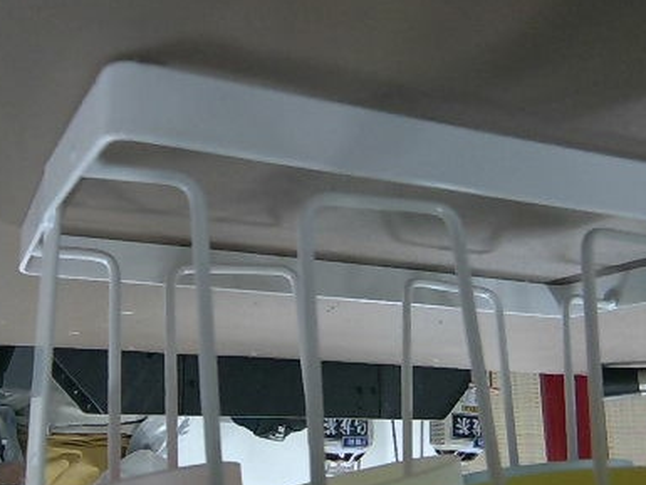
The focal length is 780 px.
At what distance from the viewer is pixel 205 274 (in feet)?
0.532

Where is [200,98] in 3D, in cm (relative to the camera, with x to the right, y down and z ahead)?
(-2.2, -2.5, 13.6)

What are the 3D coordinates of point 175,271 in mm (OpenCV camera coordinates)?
(-50, 10, 260)

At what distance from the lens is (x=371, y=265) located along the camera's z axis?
0.979 feet

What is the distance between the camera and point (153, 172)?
15.6 centimetres

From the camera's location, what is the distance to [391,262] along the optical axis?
29.3cm

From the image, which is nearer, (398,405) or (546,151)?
(546,151)

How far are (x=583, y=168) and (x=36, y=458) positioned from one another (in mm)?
139

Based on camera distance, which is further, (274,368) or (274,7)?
(274,368)

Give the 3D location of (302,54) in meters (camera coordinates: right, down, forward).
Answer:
(-0.004, -0.032, 0.134)

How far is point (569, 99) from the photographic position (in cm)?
15.5

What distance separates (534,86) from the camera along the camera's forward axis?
14.9 cm

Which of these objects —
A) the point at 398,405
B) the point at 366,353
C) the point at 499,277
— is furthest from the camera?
the point at 398,405

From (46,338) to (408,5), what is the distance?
0.369ft

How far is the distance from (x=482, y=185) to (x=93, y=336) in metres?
0.382

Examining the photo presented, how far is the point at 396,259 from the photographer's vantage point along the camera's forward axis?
0.290 meters

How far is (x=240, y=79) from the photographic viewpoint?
14.3 cm

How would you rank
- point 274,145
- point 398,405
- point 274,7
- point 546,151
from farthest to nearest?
point 398,405
point 546,151
point 274,145
point 274,7

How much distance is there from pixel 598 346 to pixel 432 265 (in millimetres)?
98

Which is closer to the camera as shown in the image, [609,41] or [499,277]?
[609,41]

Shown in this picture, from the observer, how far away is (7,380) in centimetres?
57.1

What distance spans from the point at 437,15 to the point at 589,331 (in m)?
0.116

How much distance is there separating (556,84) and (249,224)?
0.375ft
